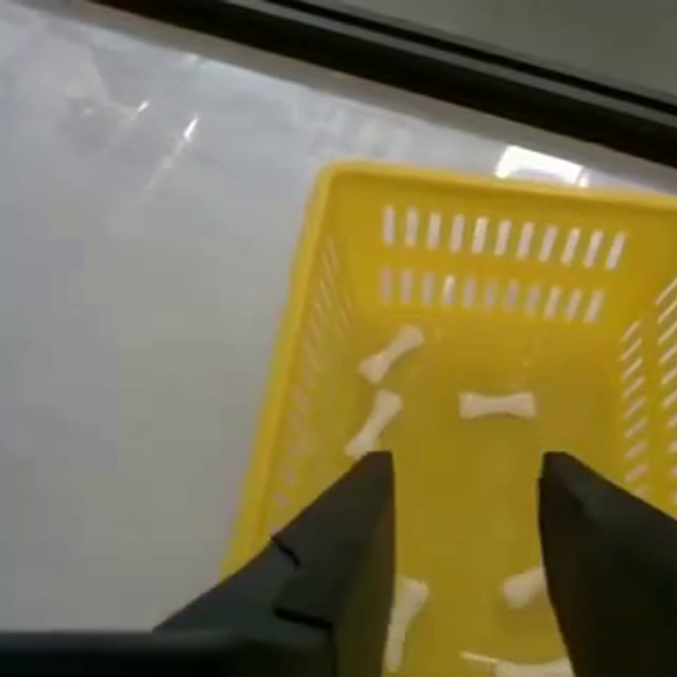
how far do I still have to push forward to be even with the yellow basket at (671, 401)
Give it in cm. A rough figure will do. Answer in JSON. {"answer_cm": 8}
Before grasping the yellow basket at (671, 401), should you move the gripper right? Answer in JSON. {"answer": true}
